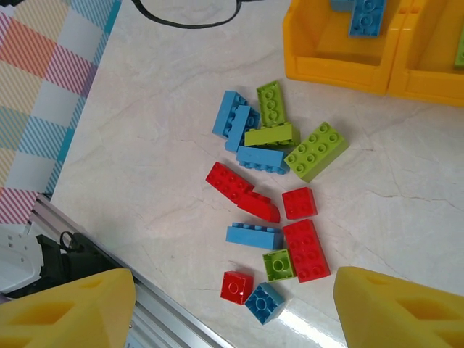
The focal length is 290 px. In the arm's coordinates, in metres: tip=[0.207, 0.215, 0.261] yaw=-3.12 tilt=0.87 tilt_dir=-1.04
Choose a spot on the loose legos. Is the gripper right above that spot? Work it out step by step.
Loose legos: at (260, 159)
Where the gripper would land: (351, 261)
Offset right in the image ≈ -0.086 m
Offset up in the image ≈ 0.121 m
Image right, in the arm's axes = (cos(yaw), sin(yaw)) = (cos(-3.12), sin(-3.12)) = (-1.000, -0.022)
Image up, in the arm's axes = (-sin(yaw), cos(yaw)) = (0.022, -1.000)
Move = offset right × image right + offset up × image up = -0.086 × (-1.000, -0.022) + 0.121 × (0.022, -1.000) = (0.089, -0.119) m
Target = tip + move = (0.207, 0.215) + (0.089, -0.119) = (0.296, 0.096) m
Length of the move = √(0.089² + (-0.119)²) = 0.149 m
Lined up (within 0.02 m)? 0.149 ≥ 0.02, so no
